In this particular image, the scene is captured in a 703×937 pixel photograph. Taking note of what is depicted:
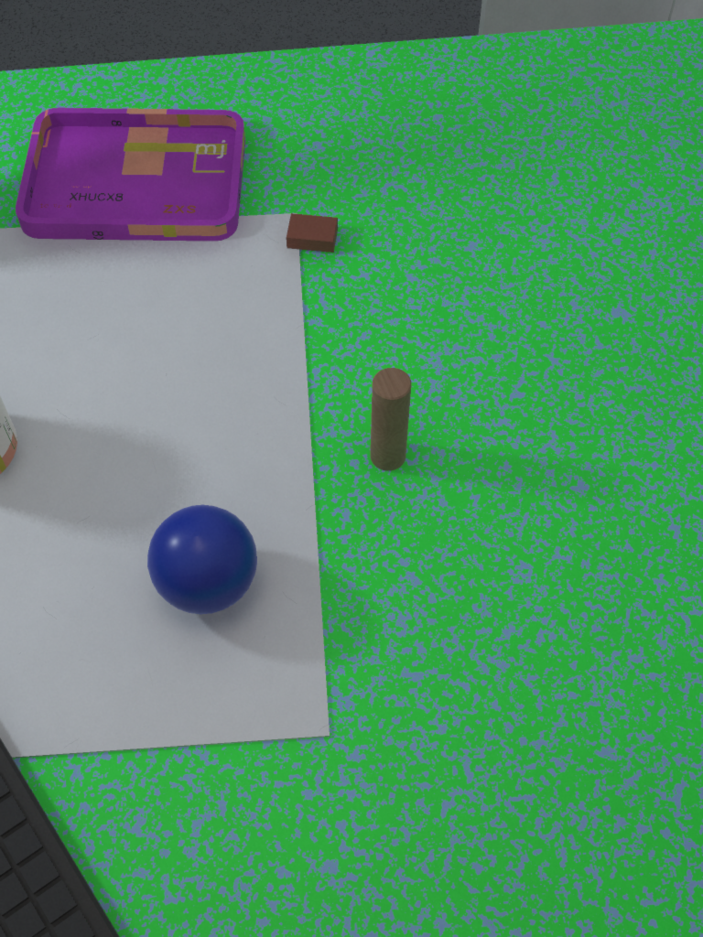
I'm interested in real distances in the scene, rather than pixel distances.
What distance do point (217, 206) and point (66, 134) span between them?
0.488 ft

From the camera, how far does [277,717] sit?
27.63 inches

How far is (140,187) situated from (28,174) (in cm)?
8.5

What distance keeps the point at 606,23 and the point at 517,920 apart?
164.7 cm

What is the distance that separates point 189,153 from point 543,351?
13.00 inches

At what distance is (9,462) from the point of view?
786 millimetres

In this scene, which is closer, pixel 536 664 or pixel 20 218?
pixel 536 664

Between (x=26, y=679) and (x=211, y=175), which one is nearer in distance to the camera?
(x=26, y=679)

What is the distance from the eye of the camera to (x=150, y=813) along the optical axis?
67.4cm

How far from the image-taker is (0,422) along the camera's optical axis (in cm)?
75.8

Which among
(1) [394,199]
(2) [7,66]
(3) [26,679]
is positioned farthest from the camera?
(2) [7,66]

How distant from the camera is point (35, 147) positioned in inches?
36.36

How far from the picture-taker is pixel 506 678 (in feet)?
2.353

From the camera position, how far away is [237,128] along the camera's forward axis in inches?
36.81

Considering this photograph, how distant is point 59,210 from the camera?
2.981ft

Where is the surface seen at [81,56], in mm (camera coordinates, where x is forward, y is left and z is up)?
(2054, 473, 720)

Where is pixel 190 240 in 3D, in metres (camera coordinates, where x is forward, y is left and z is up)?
(0.896, 0.122, 0.174)
